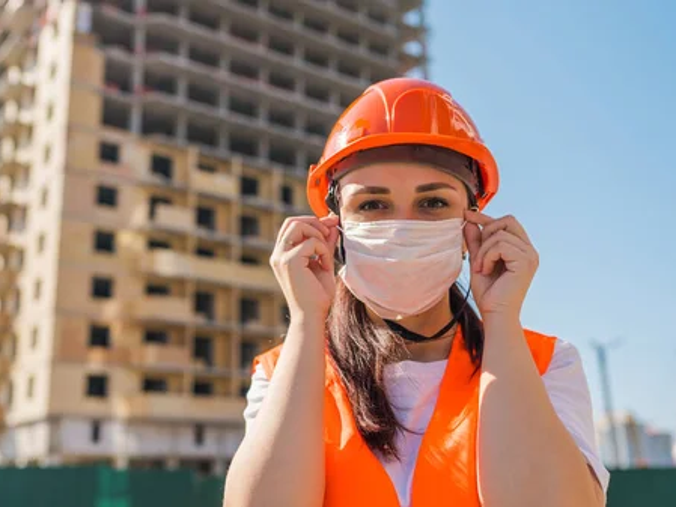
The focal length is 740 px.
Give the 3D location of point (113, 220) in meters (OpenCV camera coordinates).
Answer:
(-10.92, -1.61, 35.42)

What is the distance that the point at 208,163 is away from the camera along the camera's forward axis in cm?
3942

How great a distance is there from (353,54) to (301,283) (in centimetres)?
4565

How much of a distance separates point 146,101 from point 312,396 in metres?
38.2

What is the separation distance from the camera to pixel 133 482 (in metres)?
8.66

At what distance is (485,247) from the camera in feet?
6.25

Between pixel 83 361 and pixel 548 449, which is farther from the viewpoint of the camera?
pixel 83 361

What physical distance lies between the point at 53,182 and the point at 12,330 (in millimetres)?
8151

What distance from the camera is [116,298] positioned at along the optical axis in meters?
34.5

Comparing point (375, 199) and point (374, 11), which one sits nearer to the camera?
point (375, 199)

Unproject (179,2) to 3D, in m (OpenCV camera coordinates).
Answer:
(-8.80, -14.01, 40.72)

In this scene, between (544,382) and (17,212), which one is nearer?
(544,382)

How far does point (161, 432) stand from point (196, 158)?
14.2m

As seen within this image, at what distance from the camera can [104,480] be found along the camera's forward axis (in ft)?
27.5

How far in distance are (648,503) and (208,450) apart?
28.8 metres

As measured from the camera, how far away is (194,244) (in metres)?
37.3

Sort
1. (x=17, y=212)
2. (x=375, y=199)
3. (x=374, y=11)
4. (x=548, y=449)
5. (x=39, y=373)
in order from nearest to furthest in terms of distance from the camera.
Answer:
(x=548, y=449)
(x=375, y=199)
(x=39, y=373)
(x=17, y=212)
(x=374, y=11)

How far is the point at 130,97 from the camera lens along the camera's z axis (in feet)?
124

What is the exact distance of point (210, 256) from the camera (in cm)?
3878

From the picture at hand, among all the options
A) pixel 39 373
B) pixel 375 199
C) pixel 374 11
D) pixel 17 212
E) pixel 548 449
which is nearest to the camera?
pixel 548 449

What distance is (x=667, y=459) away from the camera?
45661 millimetres

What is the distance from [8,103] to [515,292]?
46.2 meters

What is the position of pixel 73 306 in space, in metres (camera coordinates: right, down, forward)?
(-12.14, 2.42, 33.21)
